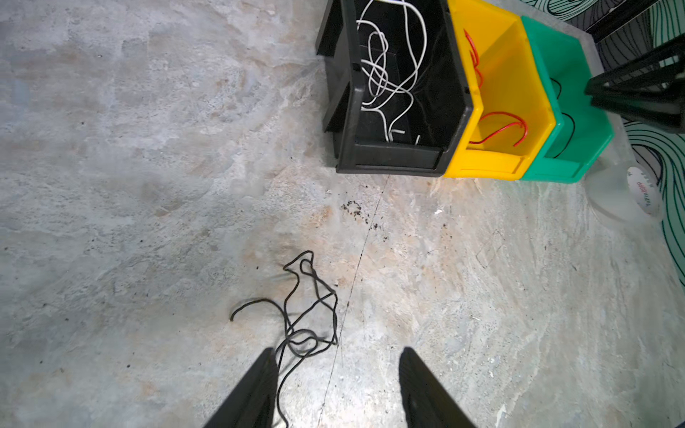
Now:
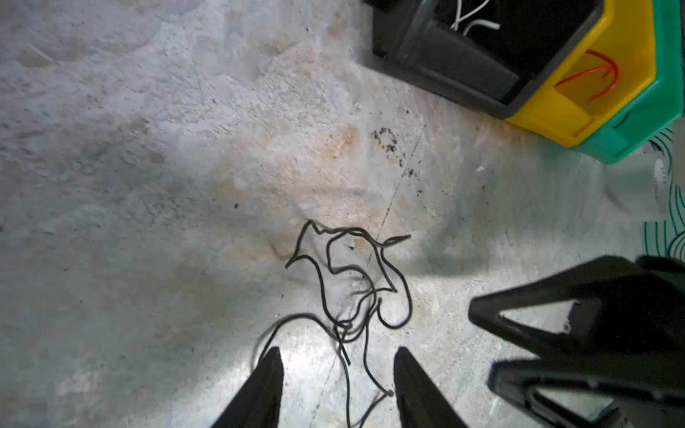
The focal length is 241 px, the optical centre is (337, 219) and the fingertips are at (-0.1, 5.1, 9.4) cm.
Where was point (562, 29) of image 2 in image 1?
[454, 119]
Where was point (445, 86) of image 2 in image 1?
[383, 169]
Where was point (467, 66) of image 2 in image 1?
[392, 156]
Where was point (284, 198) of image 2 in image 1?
[286, 258]
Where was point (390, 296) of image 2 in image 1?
[372, 318]
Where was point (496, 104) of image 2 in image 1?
[426, 170]
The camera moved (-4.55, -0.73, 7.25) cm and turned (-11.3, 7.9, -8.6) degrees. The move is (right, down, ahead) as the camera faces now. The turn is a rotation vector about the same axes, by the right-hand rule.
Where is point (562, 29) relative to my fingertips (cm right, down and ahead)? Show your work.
Match in image 1: (454, 119)
Lens distortion: small
Without the rotation = (454, 119) rotated by (11.3, -7.9, 8.6) degrees = (442, 84)
Parallax in x = 442 - 562 = -120 px
Pixels from centre = 442 - 337 = 105 px
Depth = (focal length * move right - pixels from centre * move ahead) / parallax = (241 * (-4.55) - 105 * 7.25) / (-120) = (-1096.55 - 761.25) / (-120) = -1857.8 / (-120) = 15.5 cm
Right of the camera: about 14.5 cm
Down from the camera: about -11.5 cm
From the fingertips = (right, down, depth) - fingertips = (14.5, -11.5, 15.5) - (-0.1, 5.1, 9.4) = (14.6, -16.6, 6.1) cm
Would closing now pinch that exact spot? no
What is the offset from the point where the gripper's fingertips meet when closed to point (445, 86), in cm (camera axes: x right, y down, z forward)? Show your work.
Match in image 1: (383, 169)
Lens distortion: small
Without the rotation = (383, 169) rotated by (11.3, -7.9, 8.6) degrees = (362, 124)
Parallax in x = 362 - 445 = -83 px
Pixels from centre = 362 - 337 = 25 px
Depth = (focal length * move right - pixels from centre * move ahead) / parallax = (241 * (-4.55) - 25 * 7.25) / (-83) = (-1096.55 - 181.25) / (-83) = -1277.8 / (-83) = 15.4 cm
Right of the camera: about 6.9 cm
Down from the camera: about -8.0 cm
From the fingertips = (right, down, depth) - fingertips = (6.9, -8.0, 15.4) - (-0.1, 5.1, 9.4) = (7.0, -13.1, 6.0) cm
Would closing now pinch that exact spot? no
